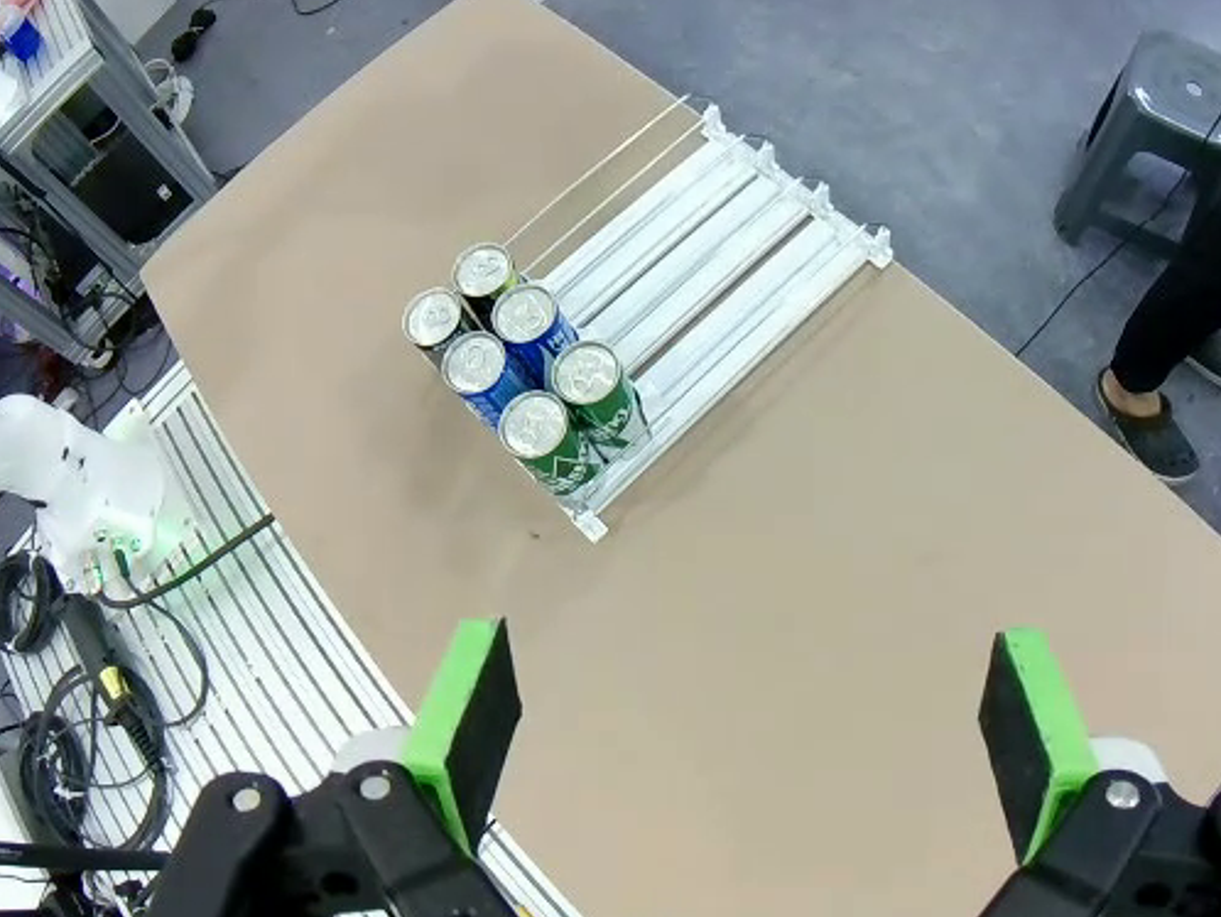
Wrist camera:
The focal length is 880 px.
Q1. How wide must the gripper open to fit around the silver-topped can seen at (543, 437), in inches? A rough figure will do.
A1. 2 inches

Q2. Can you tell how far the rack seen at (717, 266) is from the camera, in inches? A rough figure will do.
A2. 32 inches

